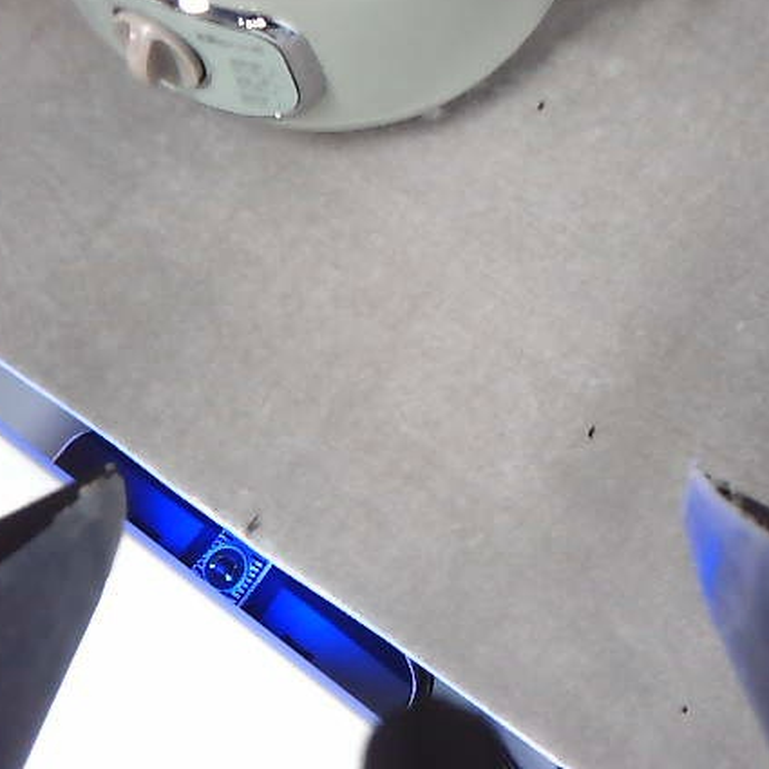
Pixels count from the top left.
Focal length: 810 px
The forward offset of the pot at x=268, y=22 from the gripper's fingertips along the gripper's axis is 20.9 centimetres.
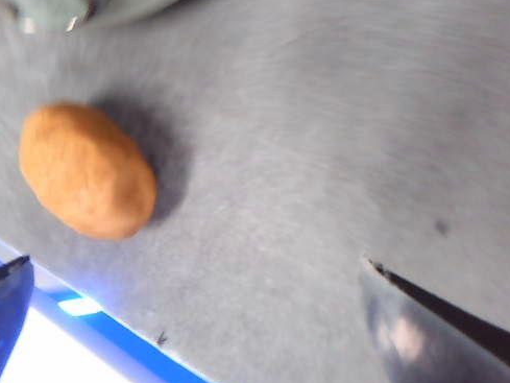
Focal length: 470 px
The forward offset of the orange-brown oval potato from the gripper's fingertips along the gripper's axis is 11.6 centimetres.
